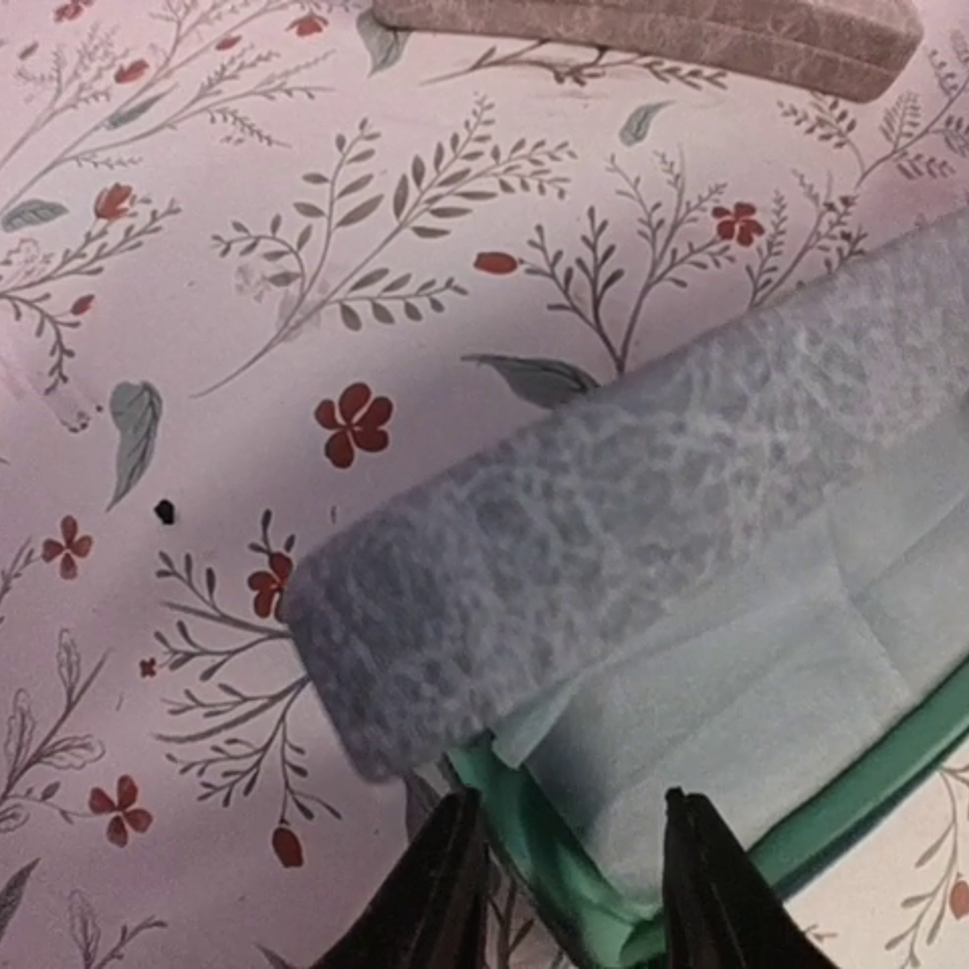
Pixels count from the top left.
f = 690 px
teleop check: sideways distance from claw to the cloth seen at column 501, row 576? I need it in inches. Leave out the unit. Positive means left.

0.2

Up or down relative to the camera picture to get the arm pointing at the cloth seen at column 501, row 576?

up

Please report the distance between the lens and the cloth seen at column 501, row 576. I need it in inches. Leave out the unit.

1.7

